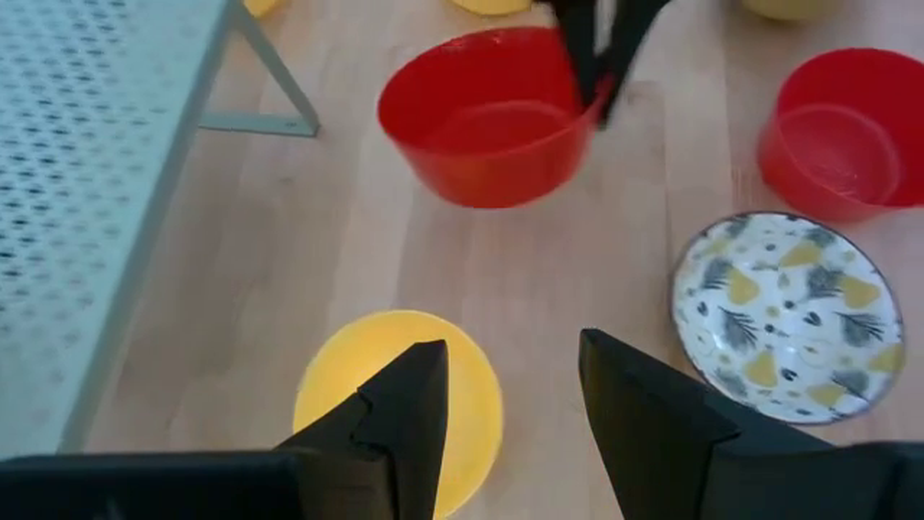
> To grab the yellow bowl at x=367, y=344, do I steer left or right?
Left
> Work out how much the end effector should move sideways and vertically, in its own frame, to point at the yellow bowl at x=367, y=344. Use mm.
Left by 72 millimetres / down by 90 millimetres
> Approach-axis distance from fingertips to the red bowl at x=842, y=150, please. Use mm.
244 millimetres
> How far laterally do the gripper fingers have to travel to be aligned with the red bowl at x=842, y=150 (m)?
Right by 0.259 metres
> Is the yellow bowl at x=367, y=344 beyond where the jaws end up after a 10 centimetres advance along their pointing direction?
Yes
